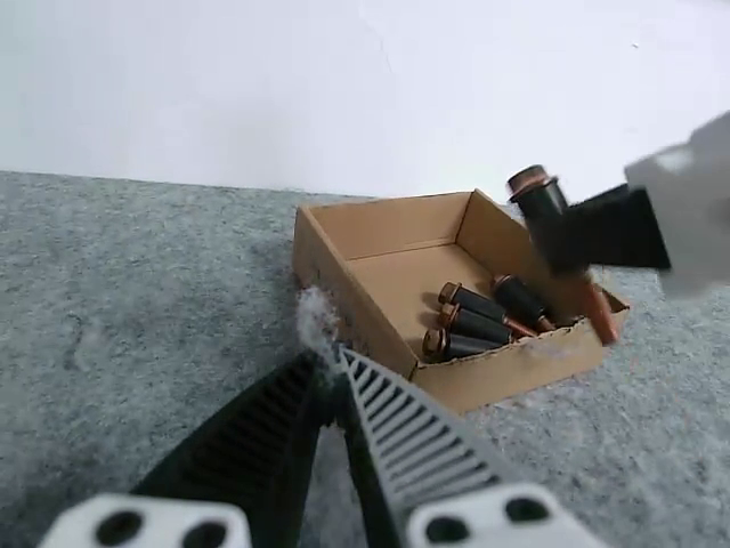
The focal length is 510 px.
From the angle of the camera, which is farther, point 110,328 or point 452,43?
point 452,43

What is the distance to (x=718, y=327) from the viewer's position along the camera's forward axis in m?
0.380

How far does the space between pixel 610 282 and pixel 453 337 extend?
184 millimetres

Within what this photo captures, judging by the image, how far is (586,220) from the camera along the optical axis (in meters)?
0.166

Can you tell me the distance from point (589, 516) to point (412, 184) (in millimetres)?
318

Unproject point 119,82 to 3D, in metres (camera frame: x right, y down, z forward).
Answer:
(-0.188, -0.146, 0.394)

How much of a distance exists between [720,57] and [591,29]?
13.0 centimetres

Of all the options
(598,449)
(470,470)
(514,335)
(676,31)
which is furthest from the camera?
(676,31)

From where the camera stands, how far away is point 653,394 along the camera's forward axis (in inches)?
12.24

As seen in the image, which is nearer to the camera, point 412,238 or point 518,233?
point 518,233

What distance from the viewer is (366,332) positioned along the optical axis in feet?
0.877

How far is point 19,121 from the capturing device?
0.399 meters

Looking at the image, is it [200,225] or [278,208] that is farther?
[278,208]

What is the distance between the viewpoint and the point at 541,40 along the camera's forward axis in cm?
41.9

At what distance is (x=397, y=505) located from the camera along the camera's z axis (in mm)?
76

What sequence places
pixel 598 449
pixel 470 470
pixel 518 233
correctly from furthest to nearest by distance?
1. pixel 518 233
2. pixel 598 449
3. pixel 470 470

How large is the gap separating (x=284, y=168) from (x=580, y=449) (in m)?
0.319

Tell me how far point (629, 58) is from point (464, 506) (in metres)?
0.473

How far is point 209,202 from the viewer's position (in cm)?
42.3

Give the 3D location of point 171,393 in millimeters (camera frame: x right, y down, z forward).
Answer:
(-98, 60, 261)

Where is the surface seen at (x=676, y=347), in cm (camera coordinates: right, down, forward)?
(21.3, 5.0, 35.3)

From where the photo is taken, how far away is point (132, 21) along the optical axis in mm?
372

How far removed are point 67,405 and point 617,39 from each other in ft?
1.544
